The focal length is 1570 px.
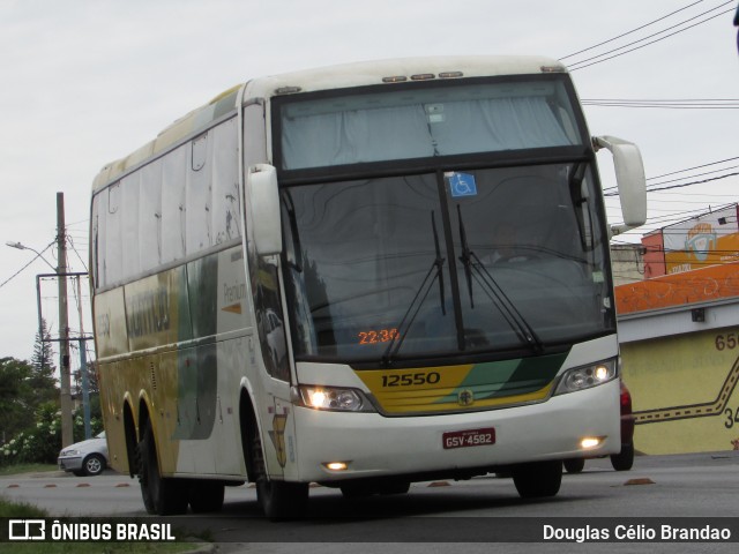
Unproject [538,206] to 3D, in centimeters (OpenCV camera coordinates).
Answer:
(139, -58, 1291)

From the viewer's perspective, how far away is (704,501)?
12.4 meters

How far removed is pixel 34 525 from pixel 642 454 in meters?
25.5

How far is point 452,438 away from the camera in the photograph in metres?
12.4

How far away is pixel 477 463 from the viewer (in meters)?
12.4

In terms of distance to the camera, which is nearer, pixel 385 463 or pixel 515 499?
pixel 385 463

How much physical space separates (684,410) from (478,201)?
86.6ft

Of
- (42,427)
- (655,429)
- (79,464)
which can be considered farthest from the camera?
(42,427)

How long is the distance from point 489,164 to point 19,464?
154 feet

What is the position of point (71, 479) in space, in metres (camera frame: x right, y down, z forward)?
(-8.13, 5.52, 42.84)

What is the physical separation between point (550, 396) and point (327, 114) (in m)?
2.99

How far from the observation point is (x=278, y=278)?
1269 centimetres

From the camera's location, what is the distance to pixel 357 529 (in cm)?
1259

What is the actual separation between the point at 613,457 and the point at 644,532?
12.7m

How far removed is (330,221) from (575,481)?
6558 mm

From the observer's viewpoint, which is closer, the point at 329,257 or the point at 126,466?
the point at 329,257

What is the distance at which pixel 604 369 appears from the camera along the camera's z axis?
42.0ft

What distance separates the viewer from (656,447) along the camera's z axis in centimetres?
3919

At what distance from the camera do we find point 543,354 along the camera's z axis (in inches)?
494

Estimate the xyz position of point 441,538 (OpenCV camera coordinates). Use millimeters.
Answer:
(504, 1827, 10984)

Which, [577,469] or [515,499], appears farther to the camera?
[577,469]

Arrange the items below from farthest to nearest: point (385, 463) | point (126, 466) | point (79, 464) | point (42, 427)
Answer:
point (42, 427), point (79, 464), point (126, 466), point (385, 463)

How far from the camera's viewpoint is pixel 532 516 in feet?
39.7
